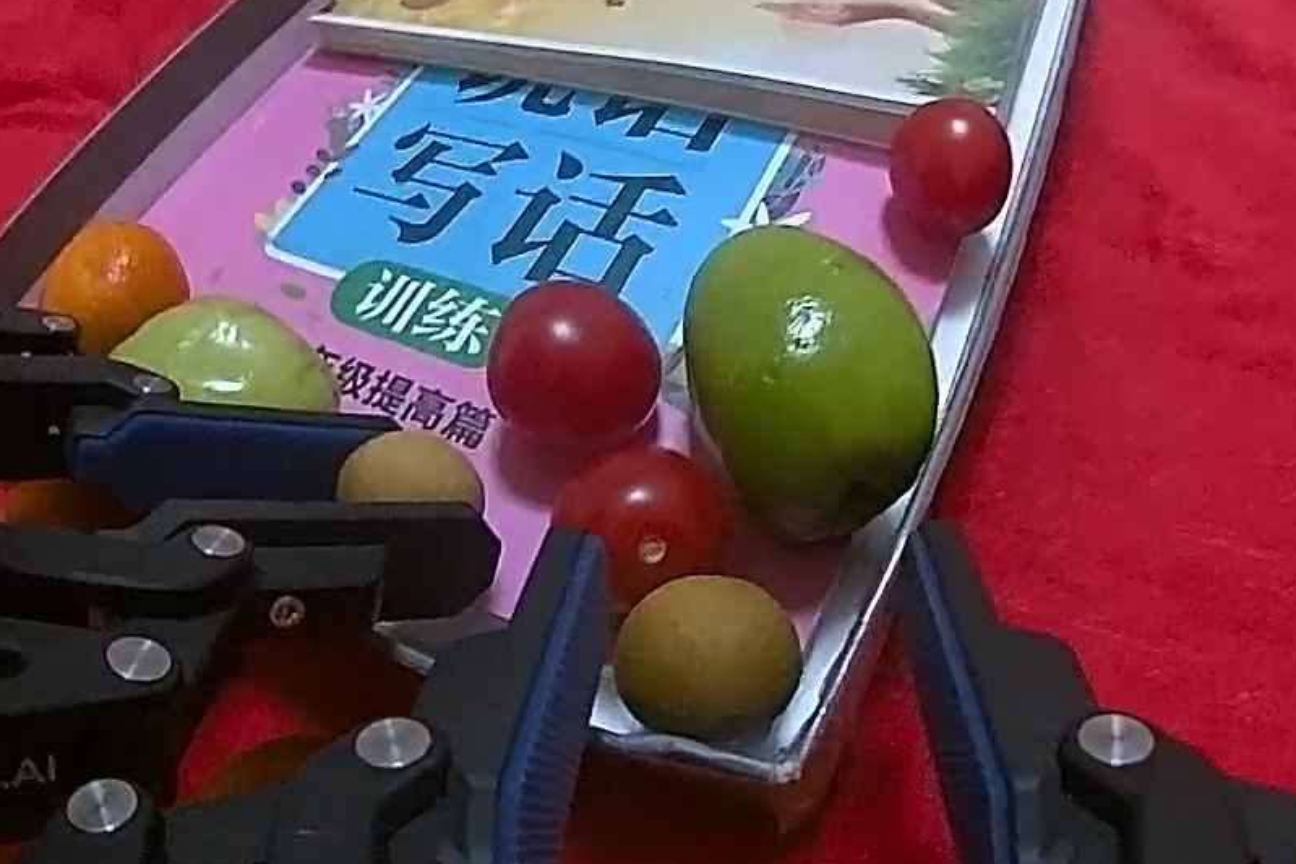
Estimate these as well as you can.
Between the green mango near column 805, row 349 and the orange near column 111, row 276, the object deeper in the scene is the orange.
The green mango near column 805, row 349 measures 3.8 centimeters across.
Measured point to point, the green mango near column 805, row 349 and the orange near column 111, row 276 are 15.3 centimeters apart.
